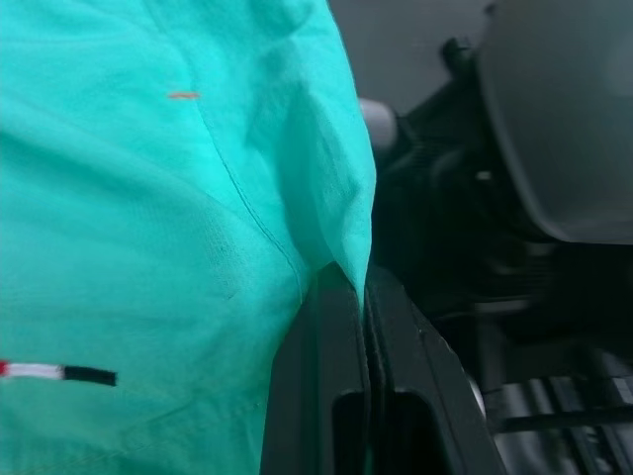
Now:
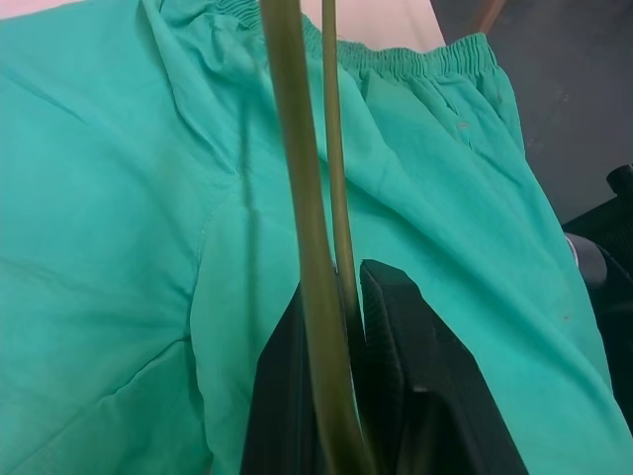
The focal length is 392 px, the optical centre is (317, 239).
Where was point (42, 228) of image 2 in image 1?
out of view
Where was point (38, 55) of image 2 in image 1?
out of view
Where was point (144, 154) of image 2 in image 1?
out of view
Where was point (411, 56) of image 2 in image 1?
out of view
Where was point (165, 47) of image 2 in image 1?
out of view
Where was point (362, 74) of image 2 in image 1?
out of view
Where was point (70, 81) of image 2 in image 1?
out of view
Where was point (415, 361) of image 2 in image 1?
on the gripper
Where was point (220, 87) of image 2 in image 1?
out of view
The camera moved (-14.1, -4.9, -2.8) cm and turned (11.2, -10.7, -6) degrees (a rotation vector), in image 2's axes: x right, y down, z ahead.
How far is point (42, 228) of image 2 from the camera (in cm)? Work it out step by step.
Match in image 1: out of view, so can't triangulate
Depth ≈ 16.1 cm
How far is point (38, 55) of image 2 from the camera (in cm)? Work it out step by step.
Match in image 1: out of view, so can't triangulate
Depth ≈ 21.6 cm
